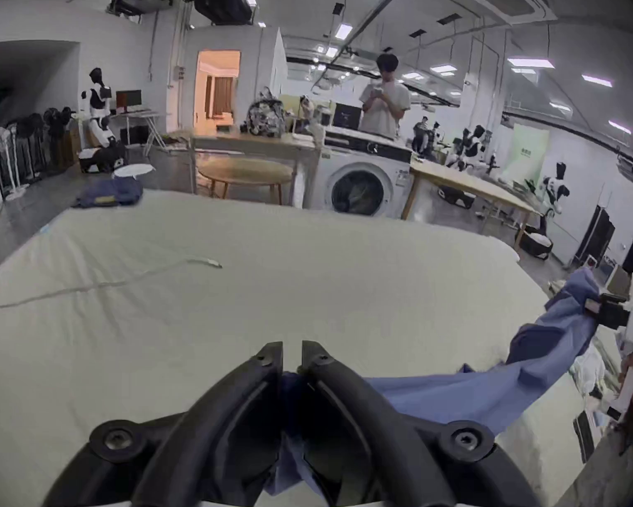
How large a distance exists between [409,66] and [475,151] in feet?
17.766

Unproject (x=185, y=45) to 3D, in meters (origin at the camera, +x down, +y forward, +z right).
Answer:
(-5.232, 3.705, -3.126)

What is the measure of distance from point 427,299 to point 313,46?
8846mm

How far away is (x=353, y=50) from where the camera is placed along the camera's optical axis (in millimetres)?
6046

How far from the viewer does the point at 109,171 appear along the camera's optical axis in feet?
7.621

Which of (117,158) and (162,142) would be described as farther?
(162,142)

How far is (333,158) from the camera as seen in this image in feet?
4.338

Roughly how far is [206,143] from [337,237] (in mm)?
1116

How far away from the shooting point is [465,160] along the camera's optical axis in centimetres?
364.1

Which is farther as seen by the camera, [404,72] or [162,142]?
[404,72]

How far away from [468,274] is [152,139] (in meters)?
5.004

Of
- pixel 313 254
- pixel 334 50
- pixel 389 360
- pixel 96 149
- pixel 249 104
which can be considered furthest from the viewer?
pixel 334 50

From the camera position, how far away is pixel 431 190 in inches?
184.55

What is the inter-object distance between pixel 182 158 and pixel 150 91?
2.591 metres

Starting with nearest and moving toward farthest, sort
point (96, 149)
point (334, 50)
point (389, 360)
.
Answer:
point (389, 360), point (96, 149), point (334, 50)

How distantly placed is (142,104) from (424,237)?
6.323m

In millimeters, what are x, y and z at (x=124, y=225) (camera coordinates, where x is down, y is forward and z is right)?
(-79, 551, -578)

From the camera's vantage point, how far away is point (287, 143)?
1331mm

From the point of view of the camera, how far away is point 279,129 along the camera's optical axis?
138.2 centimetres

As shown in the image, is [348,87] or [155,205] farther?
[348,87]

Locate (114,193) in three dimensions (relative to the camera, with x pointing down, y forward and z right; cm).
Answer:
(-21.9, 64.1, -74.8)

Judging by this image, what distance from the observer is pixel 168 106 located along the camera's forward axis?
4.147 meters

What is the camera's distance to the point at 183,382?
11.53 inches
